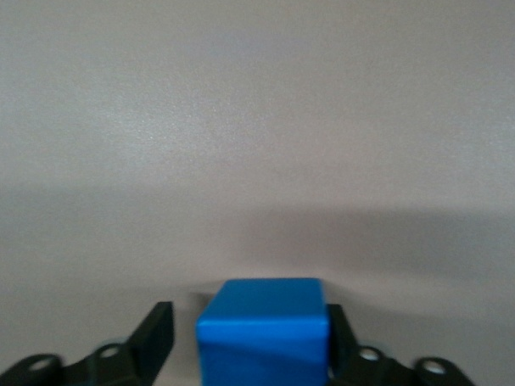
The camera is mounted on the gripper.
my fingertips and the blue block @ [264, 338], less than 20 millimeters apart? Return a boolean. False
